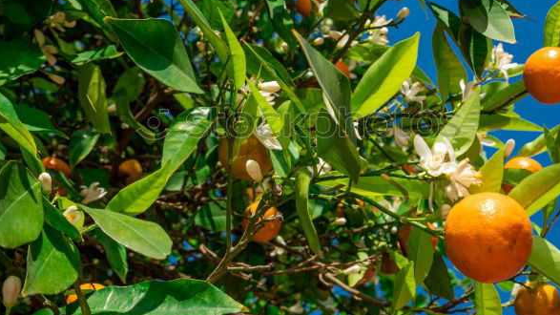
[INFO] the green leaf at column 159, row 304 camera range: 71 cm
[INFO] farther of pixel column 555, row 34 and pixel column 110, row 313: pixel column 555, row 34
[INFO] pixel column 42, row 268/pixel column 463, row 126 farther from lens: pixel column 463, row 126
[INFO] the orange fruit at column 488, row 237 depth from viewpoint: 71 cm
